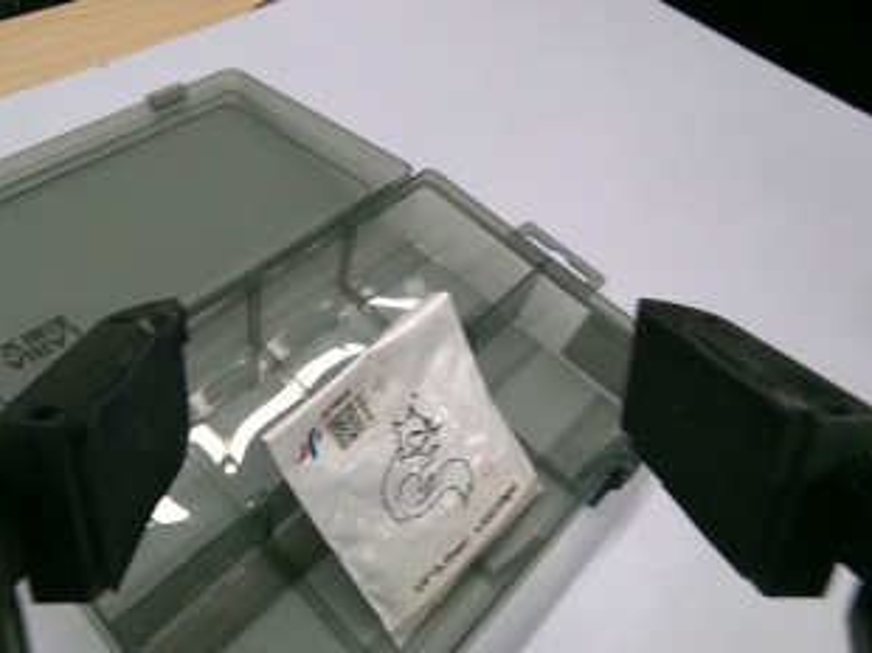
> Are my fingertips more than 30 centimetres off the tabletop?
no
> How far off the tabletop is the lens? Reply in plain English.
The camera is at 20.9 centimetres.
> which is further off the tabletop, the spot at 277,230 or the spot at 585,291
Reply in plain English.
The spot at 585,291 is higher.
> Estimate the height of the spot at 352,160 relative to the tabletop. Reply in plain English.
Its height is 1.6 centimetres.
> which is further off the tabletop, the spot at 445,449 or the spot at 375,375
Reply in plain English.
It's the spot at 375,375.
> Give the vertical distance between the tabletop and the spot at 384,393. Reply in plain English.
It's 4.4 centimetres up.
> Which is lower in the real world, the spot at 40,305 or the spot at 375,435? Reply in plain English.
It's the spot at 40,305.
